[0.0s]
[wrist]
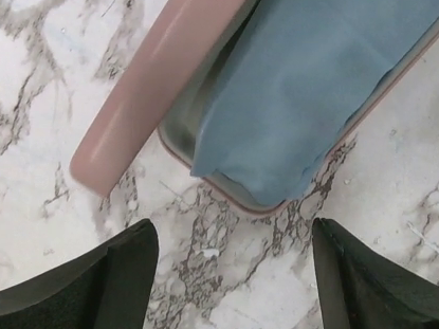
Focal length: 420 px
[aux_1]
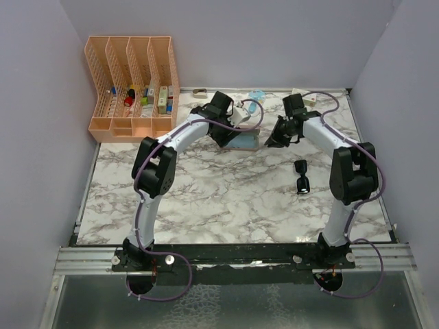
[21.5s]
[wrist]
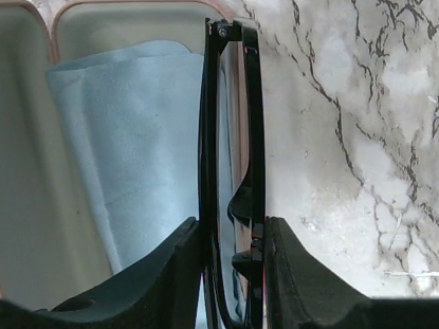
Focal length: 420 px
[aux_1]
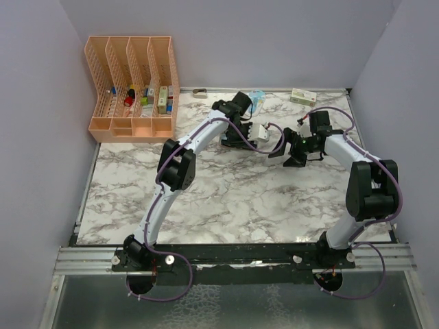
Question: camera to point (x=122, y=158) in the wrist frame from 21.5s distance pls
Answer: 0.175 m

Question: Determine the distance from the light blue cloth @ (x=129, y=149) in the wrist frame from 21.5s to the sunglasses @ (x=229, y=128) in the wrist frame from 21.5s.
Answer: 0.049 m

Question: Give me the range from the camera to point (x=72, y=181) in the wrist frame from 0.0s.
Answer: 0.223 m

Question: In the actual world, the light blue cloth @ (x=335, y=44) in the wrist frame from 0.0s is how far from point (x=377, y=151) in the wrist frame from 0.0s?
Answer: 0.051 m

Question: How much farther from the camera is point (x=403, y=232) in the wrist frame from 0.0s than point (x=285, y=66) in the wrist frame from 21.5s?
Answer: 0.034 m

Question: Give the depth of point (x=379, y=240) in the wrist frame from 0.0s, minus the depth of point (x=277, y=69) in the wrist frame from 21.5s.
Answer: 0.037 m

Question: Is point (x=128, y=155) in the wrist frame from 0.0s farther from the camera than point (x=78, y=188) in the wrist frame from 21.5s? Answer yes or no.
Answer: no

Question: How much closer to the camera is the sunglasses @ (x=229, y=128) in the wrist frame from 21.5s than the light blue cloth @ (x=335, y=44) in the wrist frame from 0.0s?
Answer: 0.025 m

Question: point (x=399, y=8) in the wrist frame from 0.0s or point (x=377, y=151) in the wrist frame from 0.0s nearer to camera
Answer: point (x=399, y=8) in the wrist frame from 0.0s

